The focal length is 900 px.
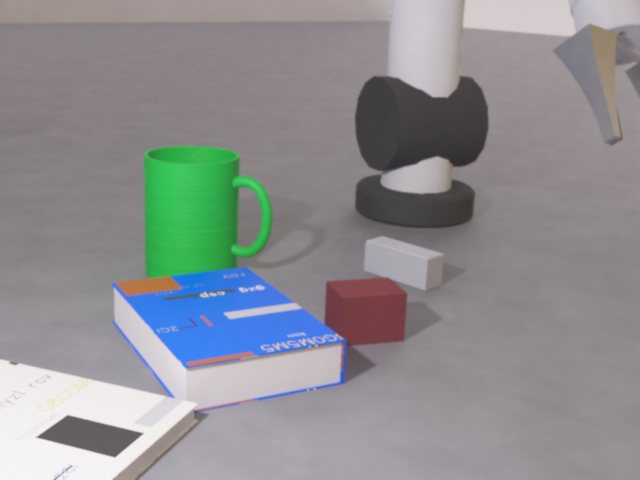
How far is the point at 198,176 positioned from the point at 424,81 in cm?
34.6

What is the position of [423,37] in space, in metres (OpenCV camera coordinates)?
(0.116, -0.226, 1.001)

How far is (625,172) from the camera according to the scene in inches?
55.21

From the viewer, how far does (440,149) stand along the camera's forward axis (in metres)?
1.030

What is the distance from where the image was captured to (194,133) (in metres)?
1.567

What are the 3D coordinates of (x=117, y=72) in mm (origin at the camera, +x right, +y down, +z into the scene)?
(-547, -452, 2420)

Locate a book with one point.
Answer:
(226, 338)

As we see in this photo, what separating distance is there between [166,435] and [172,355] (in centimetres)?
7.1

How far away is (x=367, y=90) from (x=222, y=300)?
1.489 feet

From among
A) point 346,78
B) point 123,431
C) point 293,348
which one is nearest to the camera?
point 123,431

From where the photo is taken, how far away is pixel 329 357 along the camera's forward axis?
2.029 ft

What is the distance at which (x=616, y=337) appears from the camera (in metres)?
0.735

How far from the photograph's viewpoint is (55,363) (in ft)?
2.097

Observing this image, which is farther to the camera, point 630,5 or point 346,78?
point 346,78

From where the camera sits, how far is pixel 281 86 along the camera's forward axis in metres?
2.282

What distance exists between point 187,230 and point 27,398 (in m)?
0.265

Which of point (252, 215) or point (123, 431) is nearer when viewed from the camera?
point (123, 431)

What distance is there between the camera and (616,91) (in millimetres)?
2517
